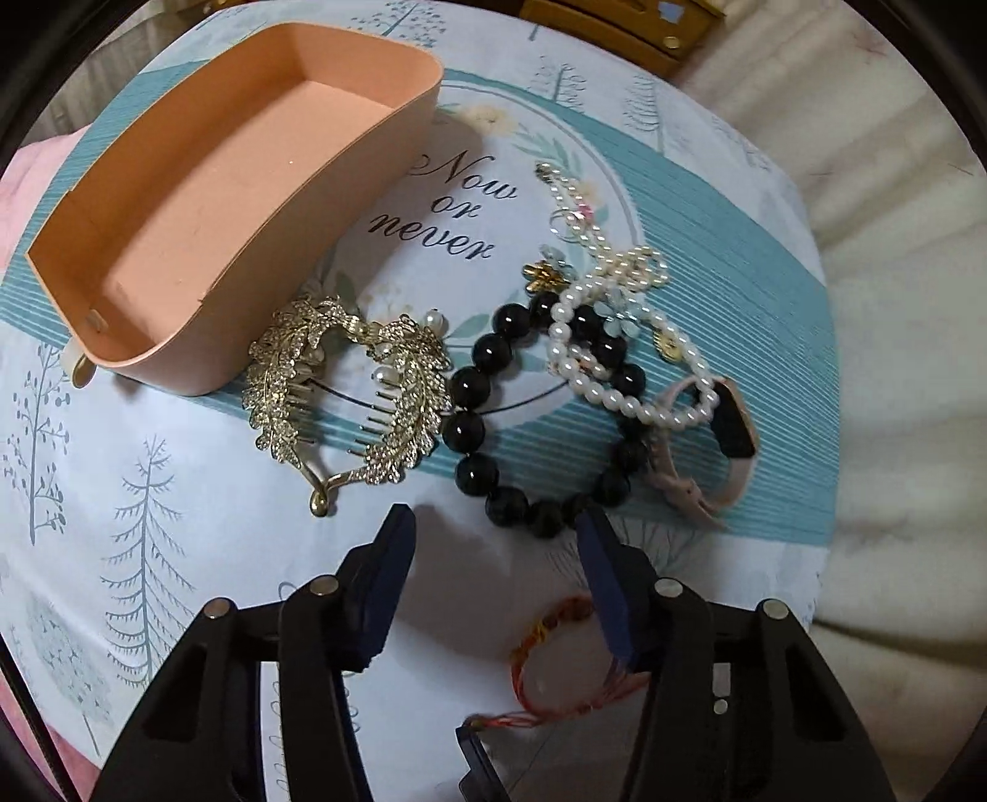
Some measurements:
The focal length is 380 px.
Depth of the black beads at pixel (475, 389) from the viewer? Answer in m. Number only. 0.14
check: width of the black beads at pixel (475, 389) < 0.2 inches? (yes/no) no
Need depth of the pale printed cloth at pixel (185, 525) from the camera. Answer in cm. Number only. 11
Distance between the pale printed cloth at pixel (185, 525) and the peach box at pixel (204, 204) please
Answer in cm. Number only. 14
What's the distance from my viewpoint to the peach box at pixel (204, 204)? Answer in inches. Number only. 5
